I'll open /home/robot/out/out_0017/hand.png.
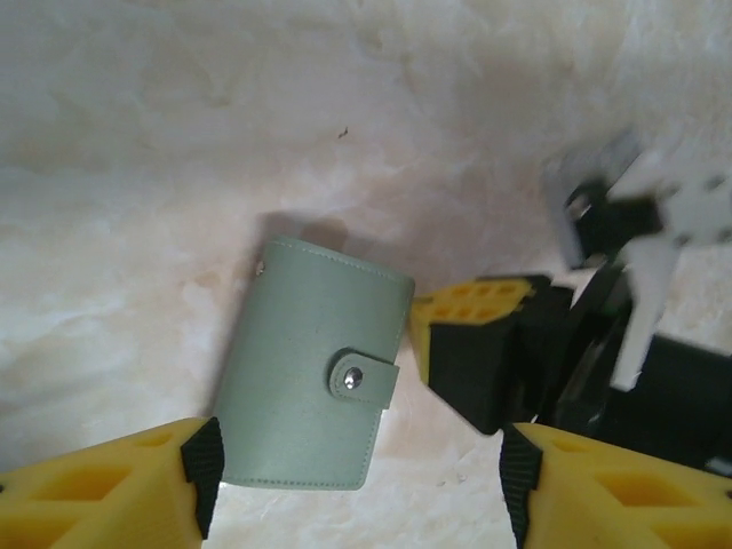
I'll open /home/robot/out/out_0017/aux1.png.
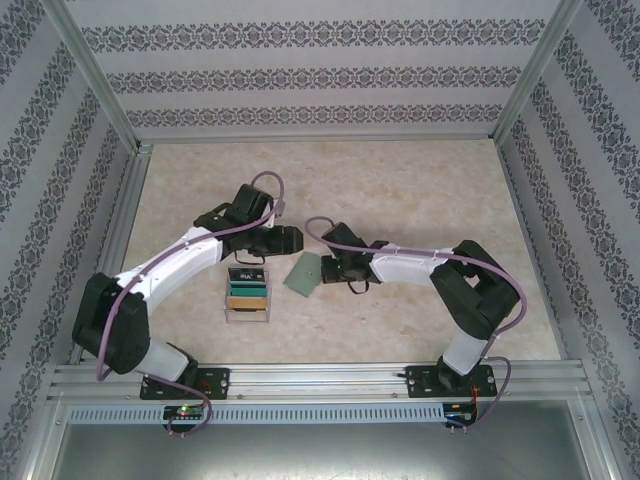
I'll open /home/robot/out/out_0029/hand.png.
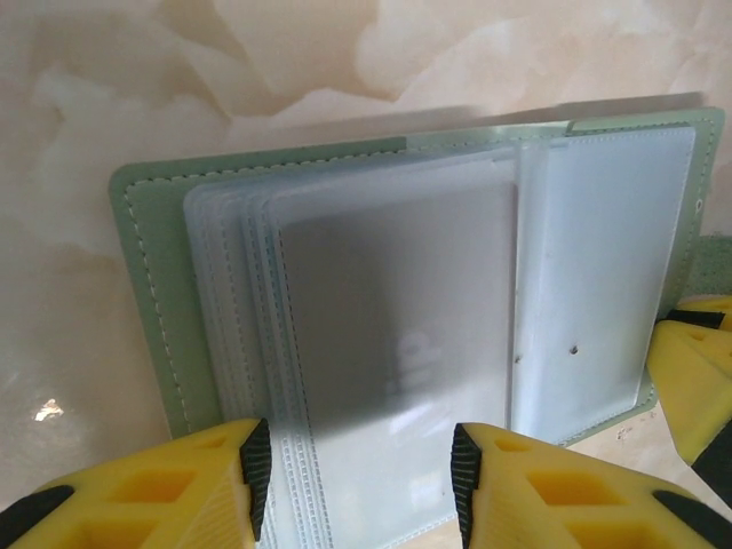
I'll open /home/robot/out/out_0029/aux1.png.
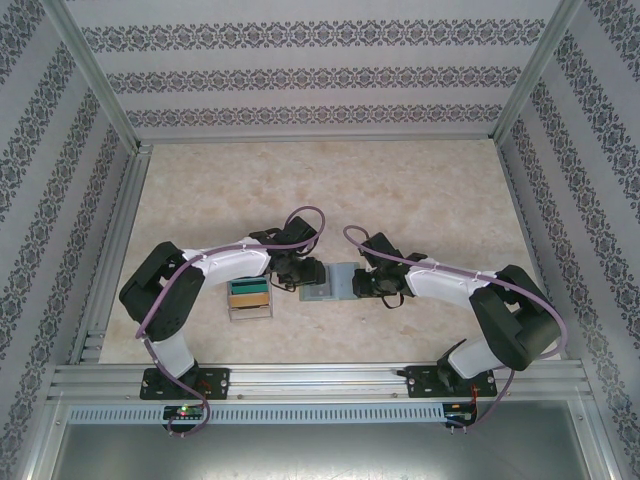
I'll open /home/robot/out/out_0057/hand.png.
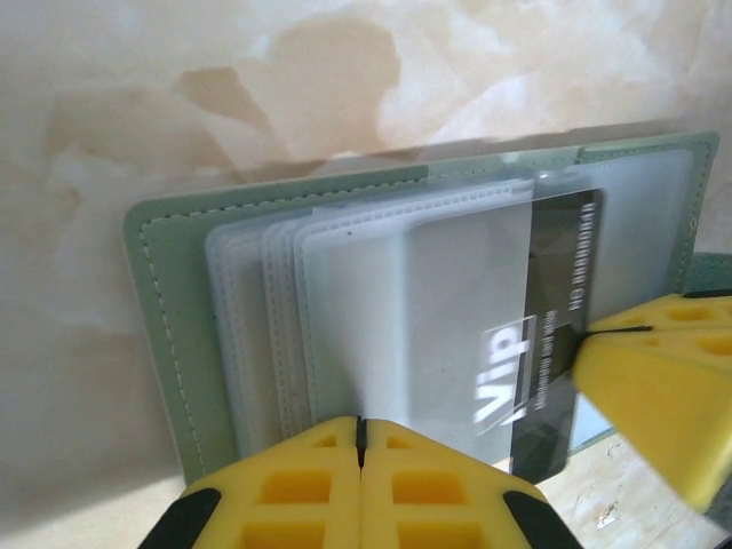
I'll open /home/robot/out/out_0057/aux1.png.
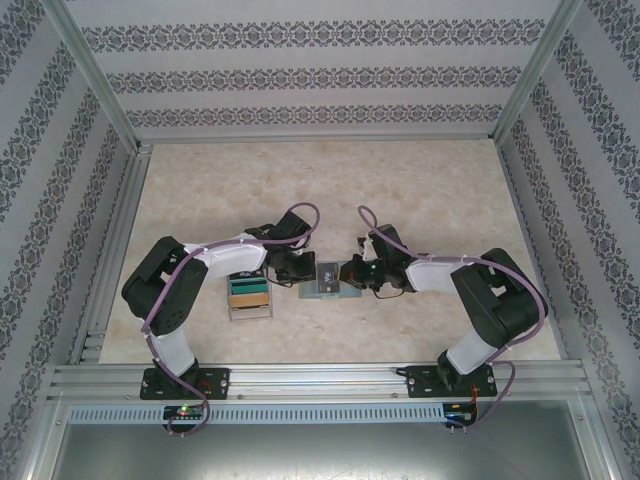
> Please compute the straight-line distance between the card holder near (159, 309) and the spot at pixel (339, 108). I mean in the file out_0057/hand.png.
4.8 cm
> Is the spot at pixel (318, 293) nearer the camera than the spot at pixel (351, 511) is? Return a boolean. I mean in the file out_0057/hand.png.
False
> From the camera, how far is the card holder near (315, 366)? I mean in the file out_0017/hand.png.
19.5 cm
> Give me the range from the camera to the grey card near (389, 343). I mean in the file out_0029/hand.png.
10.0 cm
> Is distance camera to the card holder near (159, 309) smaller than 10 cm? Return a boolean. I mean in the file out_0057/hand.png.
True
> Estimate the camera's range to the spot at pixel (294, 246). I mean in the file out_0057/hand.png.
7.7 cm
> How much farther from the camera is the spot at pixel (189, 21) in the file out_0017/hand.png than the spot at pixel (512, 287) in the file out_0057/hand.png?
8.3 cm
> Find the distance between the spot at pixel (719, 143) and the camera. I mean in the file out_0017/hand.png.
40.5 cm
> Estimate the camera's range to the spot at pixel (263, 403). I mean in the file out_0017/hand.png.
18.8 cm
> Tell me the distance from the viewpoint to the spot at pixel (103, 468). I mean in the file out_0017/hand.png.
7.1 cm
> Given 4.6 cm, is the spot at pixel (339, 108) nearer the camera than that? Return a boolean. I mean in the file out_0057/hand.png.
False
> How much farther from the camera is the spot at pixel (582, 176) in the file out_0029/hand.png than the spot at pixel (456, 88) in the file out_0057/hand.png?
2.2 cm
